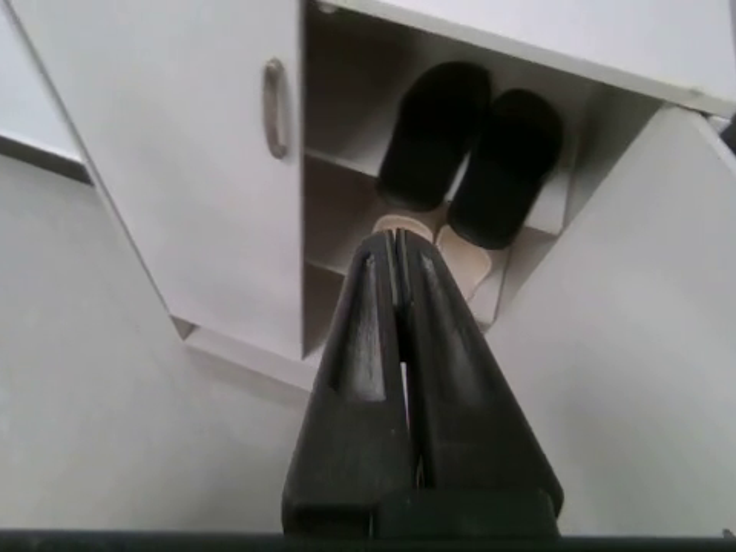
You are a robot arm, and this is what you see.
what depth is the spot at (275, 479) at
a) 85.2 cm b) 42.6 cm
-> a
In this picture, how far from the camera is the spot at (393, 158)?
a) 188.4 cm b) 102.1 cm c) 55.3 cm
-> c
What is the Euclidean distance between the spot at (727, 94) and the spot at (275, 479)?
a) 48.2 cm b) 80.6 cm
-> b
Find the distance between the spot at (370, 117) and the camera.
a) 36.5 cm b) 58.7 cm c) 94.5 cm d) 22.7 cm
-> b
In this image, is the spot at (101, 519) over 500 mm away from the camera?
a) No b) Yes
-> b
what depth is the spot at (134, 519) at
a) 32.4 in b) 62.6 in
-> a
